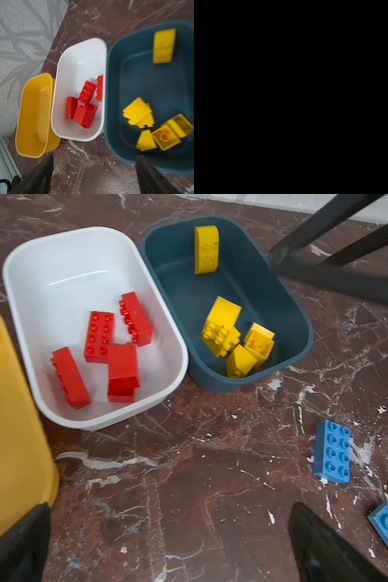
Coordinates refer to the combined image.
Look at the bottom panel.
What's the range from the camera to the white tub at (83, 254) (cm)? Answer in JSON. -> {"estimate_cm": 35.7}
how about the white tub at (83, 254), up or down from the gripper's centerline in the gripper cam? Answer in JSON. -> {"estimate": "up"}
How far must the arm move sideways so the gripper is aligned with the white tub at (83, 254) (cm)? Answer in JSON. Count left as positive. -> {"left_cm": 11.6}
